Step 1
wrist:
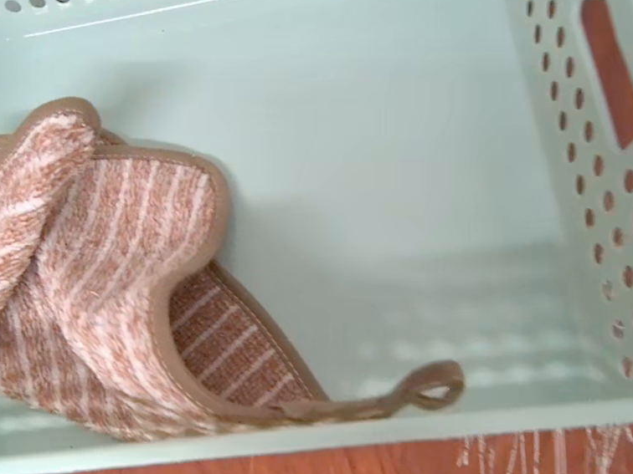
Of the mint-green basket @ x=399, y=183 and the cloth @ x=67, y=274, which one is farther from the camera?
mint-green basket
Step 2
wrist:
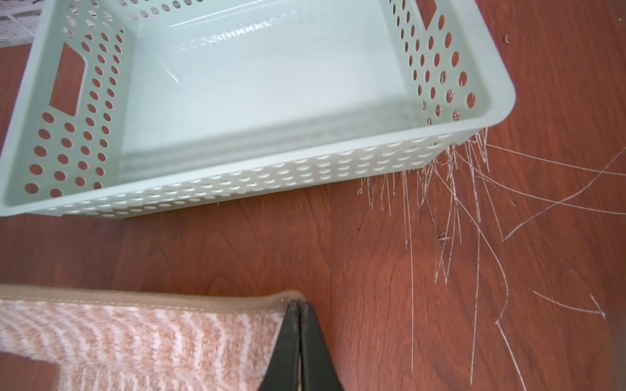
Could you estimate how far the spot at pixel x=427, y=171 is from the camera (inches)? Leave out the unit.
7.6
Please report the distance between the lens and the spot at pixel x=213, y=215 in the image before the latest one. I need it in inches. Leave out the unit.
10.6
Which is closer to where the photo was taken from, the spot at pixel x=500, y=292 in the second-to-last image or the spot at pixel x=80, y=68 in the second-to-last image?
spot at pixel x=500, y=292 in the second-to-last image
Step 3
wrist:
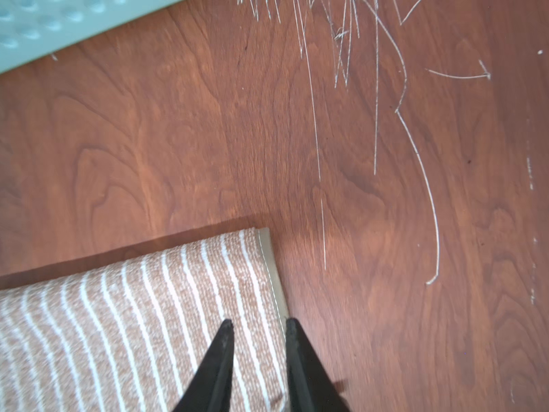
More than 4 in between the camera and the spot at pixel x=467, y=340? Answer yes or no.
yes
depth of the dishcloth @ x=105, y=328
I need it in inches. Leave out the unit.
6.1
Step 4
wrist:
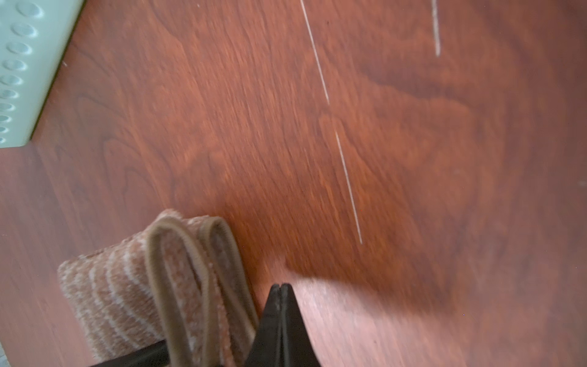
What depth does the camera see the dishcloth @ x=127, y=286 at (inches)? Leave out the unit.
4.4
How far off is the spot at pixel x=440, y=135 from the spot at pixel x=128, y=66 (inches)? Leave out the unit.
6.5
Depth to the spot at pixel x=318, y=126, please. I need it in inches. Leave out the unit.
3.1
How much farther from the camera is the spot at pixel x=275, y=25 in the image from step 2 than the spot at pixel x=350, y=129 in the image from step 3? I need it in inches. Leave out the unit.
3.7
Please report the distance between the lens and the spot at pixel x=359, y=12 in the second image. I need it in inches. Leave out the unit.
9.6
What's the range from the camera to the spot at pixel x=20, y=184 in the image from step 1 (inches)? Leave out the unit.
9.0
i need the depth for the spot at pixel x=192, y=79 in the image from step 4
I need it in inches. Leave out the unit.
4.1
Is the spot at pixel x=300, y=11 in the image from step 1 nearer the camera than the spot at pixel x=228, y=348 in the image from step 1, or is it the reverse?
spot at pixel x=228, y=348 in the image from step 1
